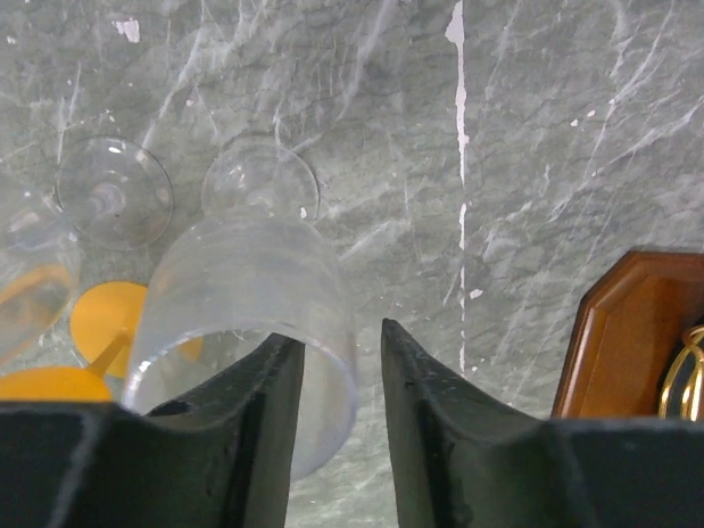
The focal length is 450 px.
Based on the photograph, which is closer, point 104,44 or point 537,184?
point 104,44

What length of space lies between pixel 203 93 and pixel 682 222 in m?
0.314

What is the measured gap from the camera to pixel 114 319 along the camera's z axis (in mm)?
291

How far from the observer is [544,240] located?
0.293 metres

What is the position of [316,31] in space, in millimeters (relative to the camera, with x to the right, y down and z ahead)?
(-19, -127, 243)

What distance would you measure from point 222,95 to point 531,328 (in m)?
0.254

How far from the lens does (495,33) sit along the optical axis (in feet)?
0.817

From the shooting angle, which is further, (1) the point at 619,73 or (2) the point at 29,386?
(1) the point at 619,73

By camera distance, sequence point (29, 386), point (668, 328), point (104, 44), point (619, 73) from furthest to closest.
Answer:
point (668, 328)
point (619, 73)
point (104, 44)
point (29, 386)

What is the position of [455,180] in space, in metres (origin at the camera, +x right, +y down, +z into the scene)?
(0.064, -0.051, 0.276)

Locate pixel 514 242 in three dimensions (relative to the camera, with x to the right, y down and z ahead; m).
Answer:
(0.106, -0.014, 0.293)

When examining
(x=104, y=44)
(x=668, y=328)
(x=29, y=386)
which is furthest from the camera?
(x=668, y=328)

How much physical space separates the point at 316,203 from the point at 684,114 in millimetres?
229

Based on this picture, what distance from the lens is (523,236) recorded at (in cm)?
29.1

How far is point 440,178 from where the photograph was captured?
275 mm

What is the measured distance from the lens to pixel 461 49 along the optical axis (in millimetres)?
251

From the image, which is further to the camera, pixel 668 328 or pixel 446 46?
pixel 668 328

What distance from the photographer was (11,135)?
0.251 m

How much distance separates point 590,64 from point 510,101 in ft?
0.163

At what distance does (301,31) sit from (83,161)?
147 mm

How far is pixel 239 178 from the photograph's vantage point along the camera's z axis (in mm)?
267

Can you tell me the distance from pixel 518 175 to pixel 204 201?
19.4 cm

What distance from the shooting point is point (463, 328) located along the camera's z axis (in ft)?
1.023
